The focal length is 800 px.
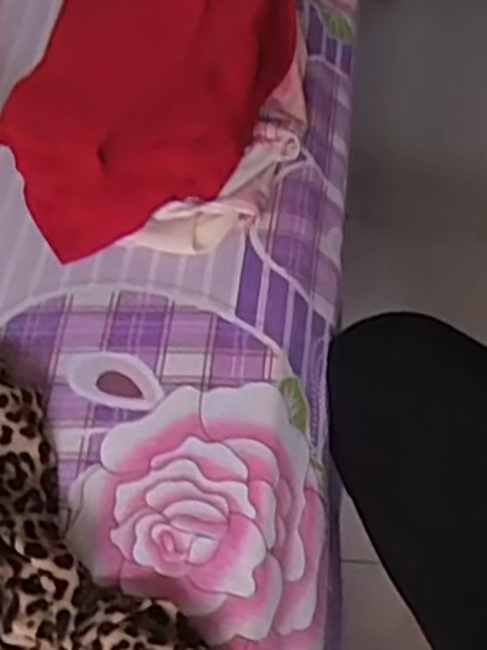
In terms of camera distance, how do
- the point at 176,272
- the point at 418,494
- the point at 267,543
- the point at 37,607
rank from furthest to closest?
1. the point at 176,272
2. the point at 418,494
3. the point at 267,543
4. the point at 37,607

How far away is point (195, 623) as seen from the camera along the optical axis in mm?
446

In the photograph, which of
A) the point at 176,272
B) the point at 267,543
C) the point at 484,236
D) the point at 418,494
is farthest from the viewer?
the point at 484,236

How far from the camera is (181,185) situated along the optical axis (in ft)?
1.988

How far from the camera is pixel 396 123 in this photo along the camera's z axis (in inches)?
56.55

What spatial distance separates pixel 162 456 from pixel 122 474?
28mm

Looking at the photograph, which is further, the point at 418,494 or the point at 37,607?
the point at 418,494

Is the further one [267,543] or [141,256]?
[141,256]

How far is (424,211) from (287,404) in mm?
973

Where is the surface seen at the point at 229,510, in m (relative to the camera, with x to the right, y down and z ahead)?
(-0.009, 0.116, 0.495)

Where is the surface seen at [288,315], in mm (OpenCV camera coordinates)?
(32, -5, 579)

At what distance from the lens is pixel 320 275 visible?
2.043 feet

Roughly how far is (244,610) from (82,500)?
5.01 inches

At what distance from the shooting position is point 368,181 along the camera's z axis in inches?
54.89

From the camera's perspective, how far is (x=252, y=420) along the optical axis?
530mm

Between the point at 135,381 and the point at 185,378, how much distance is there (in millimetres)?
34

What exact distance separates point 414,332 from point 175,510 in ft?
0.716

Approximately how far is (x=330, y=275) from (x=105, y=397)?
0.201 metres

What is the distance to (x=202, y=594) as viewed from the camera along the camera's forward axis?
462 millimetres

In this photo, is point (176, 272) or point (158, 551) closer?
point (158, 551)

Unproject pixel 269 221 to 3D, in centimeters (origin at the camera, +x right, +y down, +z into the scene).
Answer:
(2.0, -7.4, 61.6)

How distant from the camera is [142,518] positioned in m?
0.492

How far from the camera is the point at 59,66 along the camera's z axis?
2.001 feet
